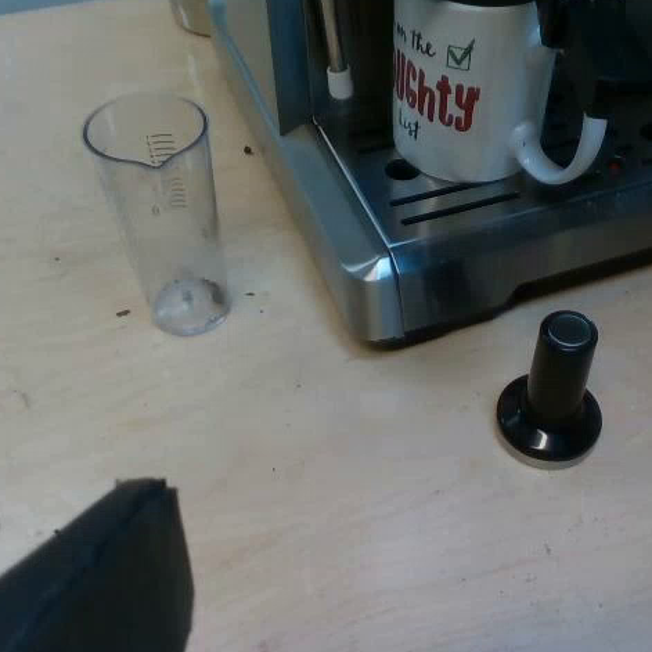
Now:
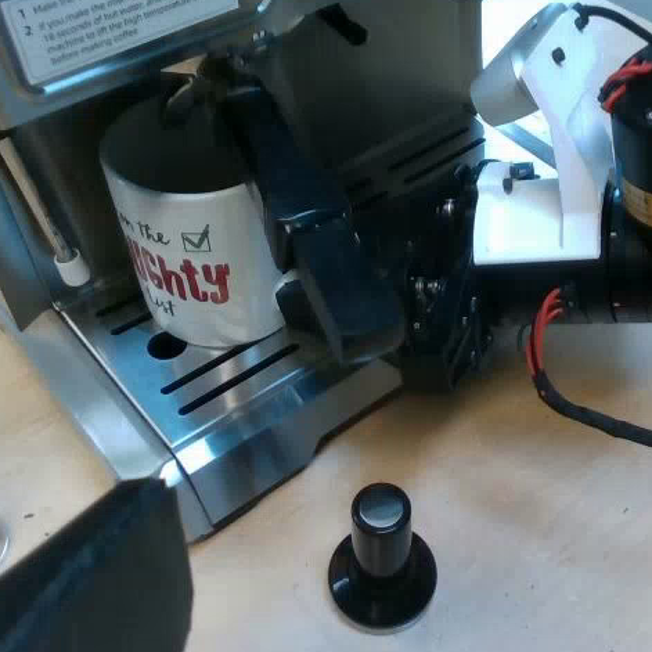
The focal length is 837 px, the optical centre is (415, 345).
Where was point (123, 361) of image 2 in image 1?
[363, 174]
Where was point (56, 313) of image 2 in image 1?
[313, 126]
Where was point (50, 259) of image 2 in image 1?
[323, 71]
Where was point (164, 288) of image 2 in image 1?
[415, 107]
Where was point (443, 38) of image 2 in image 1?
out of view
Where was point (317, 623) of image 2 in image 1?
[478, 442]
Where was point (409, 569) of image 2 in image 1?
[577, 412]
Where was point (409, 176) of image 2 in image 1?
out of view
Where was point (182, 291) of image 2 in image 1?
[431, 111]
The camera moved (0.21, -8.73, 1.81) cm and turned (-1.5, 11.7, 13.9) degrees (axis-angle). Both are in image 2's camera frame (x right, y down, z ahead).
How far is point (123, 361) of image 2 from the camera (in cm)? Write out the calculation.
Same point in image 1: (363, 174)
Lens distortion: small
With the camera's turn undone = (363, 174) rotated by (1.5, -11.7, -13.9) degrees = (143, 184)
Parallax in y = 184 − 361 = -177 px
Pixels from centre = 184 − 345 = -161 px
Depth = (focal length × move down − pixels from centre × move ahead) ÷ parallax = (837 × (-8.73) − (-161) × 1.81) ÷ (-177) = (-7307.01 − (-291.41)) ÷ (-177) = -7015.6 ÷ (-177) = 39.6 cm
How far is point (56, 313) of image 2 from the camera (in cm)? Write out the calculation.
Same point in image 1: (313, 126)
Lens distortion: small
With the camera's turn undone = (313, 126) rotated by (1.5, -11.7, -13.9) degrees = (76, 144)
Parallax in y = 144 − 313 = -169 px
Pixels from centre = 144 − 345 = -201 px
Depth = (focal length × move down − pixels from centre × move ahead) ÷ parallax = (837 × (-8.73) − (-201) × 1.81) ÷ (-169) = (-7307.01 − (-363.81)) ÷ (-169) = -6943.2 ÷ (-169) = 41.1 cm
